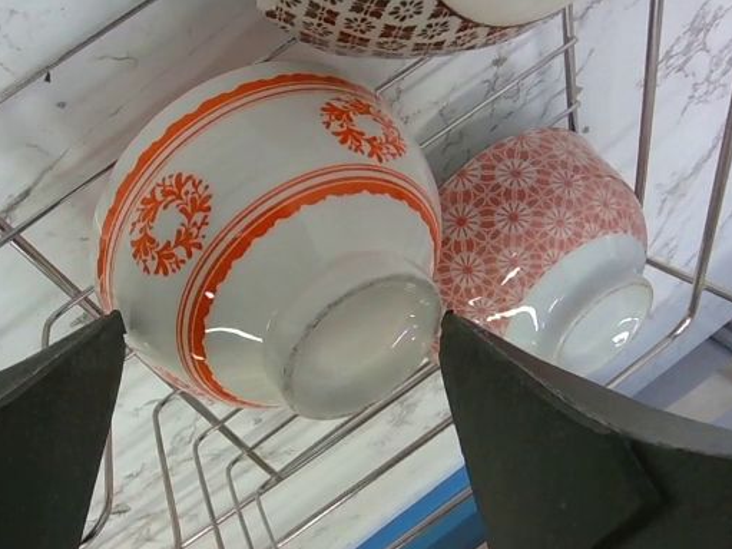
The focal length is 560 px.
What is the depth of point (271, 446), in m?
0.312
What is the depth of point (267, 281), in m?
0.133
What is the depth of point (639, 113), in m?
0.287
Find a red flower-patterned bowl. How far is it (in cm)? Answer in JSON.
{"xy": [542, 258], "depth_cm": 19.5}
